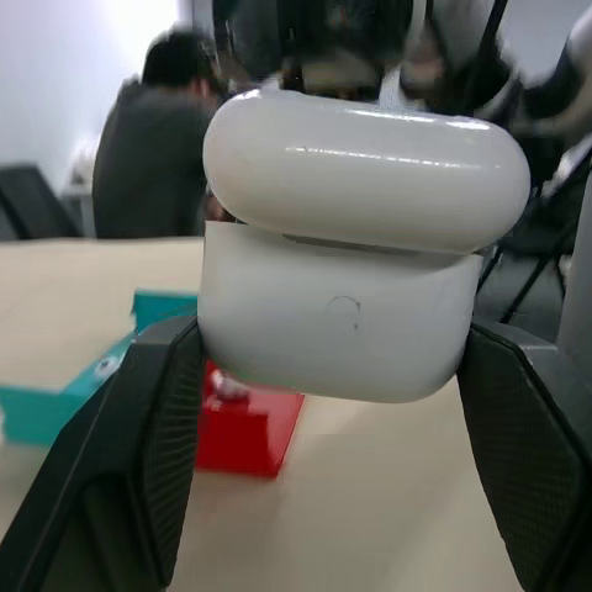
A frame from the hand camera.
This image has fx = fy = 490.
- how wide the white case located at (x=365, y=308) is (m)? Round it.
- Approximately 0.05 metres.
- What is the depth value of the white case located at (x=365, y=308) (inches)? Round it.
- It's 3 inches away.
